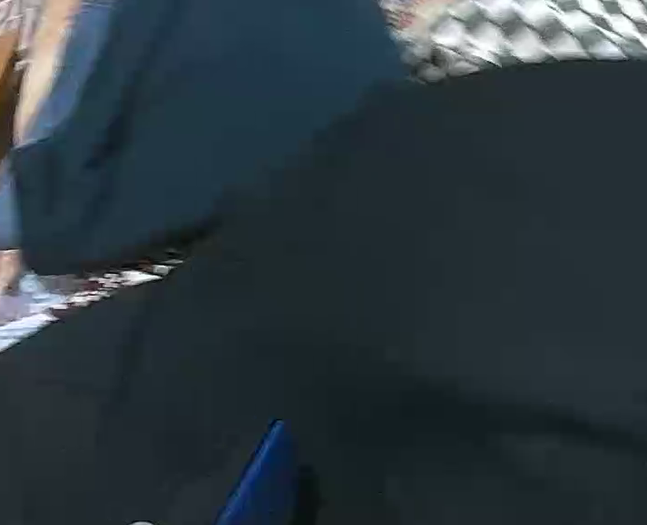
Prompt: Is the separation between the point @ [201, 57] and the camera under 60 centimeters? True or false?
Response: true

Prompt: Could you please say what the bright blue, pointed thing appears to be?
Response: Tip of a blue gripper finger

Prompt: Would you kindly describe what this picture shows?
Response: A blurry close-up shows large pieces of dark cloth, with a pointed blue object at the bottom edge and patterned surfaces partly visible behind.

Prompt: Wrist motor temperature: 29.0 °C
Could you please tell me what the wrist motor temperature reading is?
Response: 29.0 °C

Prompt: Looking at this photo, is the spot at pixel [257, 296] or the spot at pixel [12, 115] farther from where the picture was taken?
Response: the spot at pixel [12, 115]

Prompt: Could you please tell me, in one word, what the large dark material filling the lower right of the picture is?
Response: Fabric

